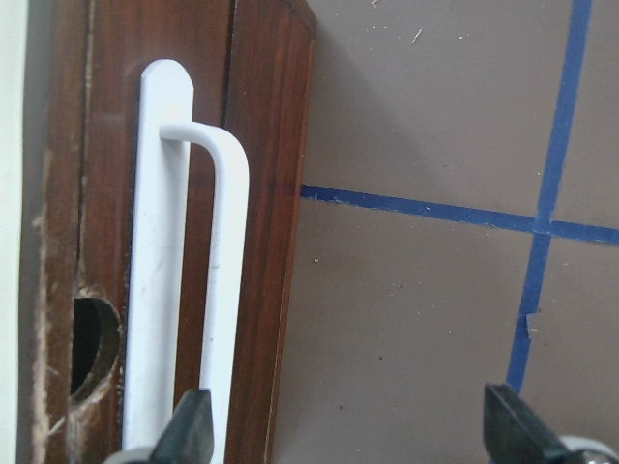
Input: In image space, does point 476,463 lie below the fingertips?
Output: yes
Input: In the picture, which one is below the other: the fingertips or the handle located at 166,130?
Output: the fingertips
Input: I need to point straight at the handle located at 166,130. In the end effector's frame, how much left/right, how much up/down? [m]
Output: 0.063 meters to the left, 0.094 meters up
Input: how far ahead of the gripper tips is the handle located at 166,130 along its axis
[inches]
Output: 0.3 inches
